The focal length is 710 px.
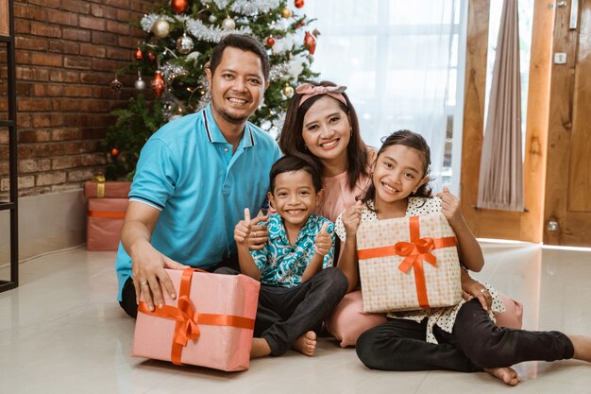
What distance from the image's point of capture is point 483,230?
15.4ft

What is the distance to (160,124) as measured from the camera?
4168mm

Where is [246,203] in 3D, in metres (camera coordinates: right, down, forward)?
(-0.18, 0.02, 2.63)

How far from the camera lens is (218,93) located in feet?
8.20

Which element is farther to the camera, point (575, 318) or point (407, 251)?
point (575, 318)

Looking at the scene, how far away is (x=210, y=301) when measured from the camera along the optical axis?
2.00 m

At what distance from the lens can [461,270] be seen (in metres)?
2.27

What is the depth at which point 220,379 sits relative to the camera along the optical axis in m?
2.03

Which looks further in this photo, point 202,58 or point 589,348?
point 202,58

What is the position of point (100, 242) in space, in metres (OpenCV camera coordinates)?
(-1.11, 0.26, 4.04)

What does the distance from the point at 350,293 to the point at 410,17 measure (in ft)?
9.28

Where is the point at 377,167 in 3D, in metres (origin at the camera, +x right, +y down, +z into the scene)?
(0.26, -0.09, 2.27)

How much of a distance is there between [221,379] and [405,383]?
524mm

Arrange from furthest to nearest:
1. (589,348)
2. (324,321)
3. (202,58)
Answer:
(202,58) > (324,321) > (589,348)

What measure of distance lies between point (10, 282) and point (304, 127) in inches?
61.8

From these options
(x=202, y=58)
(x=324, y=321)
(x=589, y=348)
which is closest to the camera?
(x=589, y=348)

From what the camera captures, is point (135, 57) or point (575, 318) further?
point (135, 57)

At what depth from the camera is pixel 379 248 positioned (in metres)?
2.19

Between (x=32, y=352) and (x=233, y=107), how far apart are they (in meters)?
1.05

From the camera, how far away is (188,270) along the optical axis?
2.03 m

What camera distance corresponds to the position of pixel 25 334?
8.17 ft

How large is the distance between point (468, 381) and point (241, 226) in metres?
0.82

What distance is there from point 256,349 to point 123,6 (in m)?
2.99
